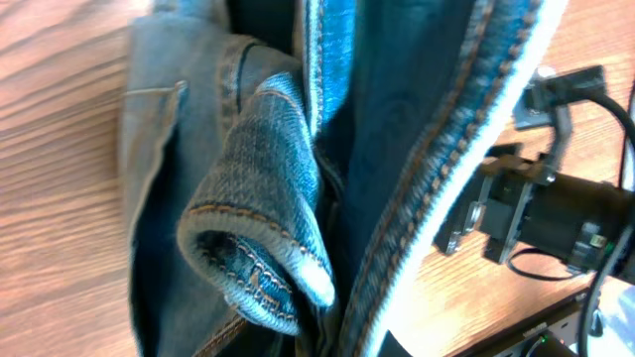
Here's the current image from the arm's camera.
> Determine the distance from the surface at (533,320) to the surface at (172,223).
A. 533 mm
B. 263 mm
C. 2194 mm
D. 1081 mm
A.
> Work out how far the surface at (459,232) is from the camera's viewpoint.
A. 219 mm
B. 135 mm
A.
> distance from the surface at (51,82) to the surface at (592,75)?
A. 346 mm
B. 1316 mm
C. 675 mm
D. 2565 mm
A.
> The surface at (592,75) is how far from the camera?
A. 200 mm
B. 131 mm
A.
